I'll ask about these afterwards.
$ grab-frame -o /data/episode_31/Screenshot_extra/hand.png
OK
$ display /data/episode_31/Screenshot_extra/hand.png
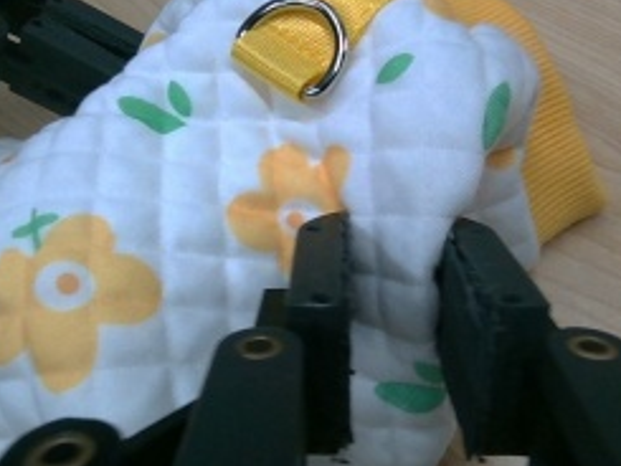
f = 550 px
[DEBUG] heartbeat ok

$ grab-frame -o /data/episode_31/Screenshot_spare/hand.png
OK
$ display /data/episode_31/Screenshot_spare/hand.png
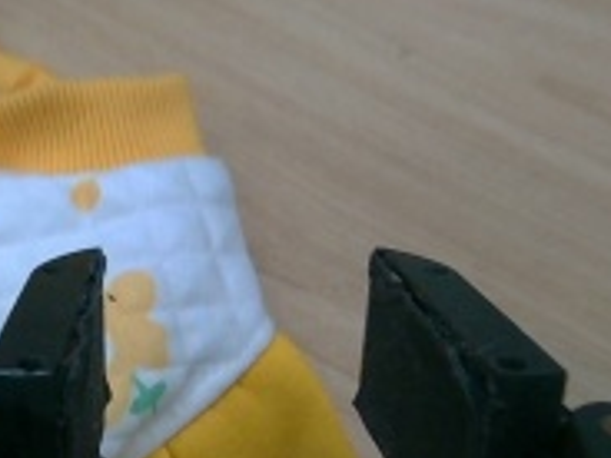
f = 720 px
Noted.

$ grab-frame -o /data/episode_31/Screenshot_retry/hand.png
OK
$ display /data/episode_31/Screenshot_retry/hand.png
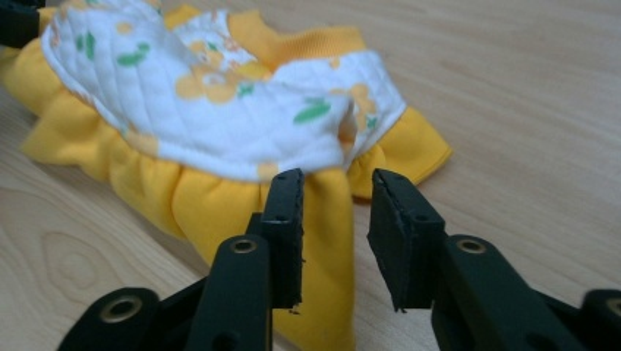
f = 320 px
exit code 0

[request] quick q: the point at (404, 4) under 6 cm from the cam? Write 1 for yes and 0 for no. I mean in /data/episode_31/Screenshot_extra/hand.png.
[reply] 0
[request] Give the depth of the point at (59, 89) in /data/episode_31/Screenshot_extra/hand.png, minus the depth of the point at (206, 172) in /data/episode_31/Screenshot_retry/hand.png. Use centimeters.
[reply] 4.4 cm
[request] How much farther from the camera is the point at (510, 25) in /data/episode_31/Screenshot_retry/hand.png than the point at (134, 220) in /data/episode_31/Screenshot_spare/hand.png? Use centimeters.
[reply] 9.2 cm
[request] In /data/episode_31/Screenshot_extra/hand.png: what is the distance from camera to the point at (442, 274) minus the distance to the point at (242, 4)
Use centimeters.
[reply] Around -2.6 cm
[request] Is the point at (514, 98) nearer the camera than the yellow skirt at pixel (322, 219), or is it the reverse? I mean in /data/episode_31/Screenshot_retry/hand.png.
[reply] The yellow skirt at pixel (322, 219)
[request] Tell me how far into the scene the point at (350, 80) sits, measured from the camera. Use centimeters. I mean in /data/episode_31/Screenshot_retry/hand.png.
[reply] Around 16.7 cm
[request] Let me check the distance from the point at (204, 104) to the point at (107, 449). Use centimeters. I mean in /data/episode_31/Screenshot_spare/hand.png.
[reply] Around 10.2 cm
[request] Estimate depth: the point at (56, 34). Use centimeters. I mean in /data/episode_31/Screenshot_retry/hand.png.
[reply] Around 15.3 cm
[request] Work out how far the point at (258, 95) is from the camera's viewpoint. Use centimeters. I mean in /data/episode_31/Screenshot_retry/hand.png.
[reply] Around 12.1 cm
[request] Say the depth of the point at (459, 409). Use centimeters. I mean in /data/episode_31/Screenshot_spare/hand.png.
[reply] Around 7.7 cm
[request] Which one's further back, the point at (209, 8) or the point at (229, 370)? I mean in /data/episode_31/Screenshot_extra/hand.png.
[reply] The point at (209, 8)
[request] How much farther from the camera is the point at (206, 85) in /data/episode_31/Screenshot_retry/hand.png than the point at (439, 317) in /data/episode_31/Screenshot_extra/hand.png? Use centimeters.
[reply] 3.6 cm
